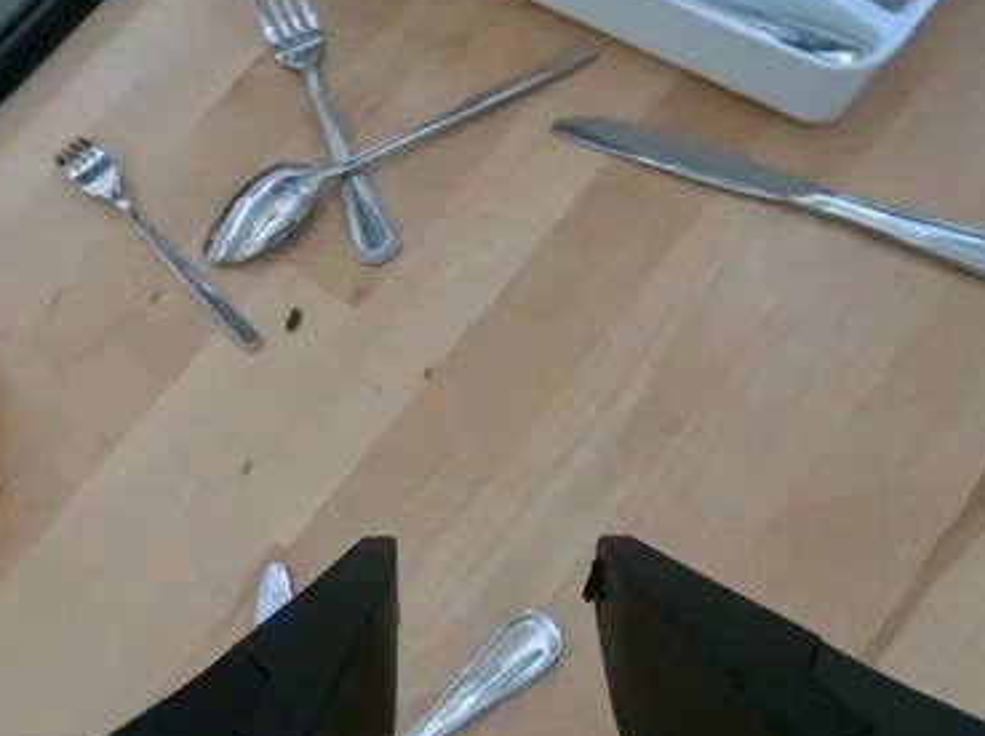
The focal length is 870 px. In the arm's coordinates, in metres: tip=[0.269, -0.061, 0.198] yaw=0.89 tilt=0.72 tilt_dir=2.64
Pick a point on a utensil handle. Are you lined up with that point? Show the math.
Utensil handle: pixel (479, 684)
Where the gripper would land if lowered straight down: (539, 689)
Gap right in the picture ≈ -0.021 m
Gap up in the picture ≈ 0.002 m
Picture right, in the arm's axes = (cos(yaw), sin(yaw)) = (cos(0.89), sin(0.89)) = (0.629, 0.777)
Picture up, in the arm's axes = (-sin(yaw), cos(yaw)) = (-0.777, 0.629)
Move = gap right × picture right + gap up × picture up = -0.021 × (0.629, 0.777) + 0.002 × (-0.777, 0.629) = (-0.015, -0.015) m
Target = tip + move = (0.269, -0.061) + (-0.015, -0.015) = (0.254, -0.076) m
Distance to move = √((-0.015)² + (-0.015)²) = 0.021 m
Lined up (within 0.02 m)? 0.021 ≥ 0.02, so no
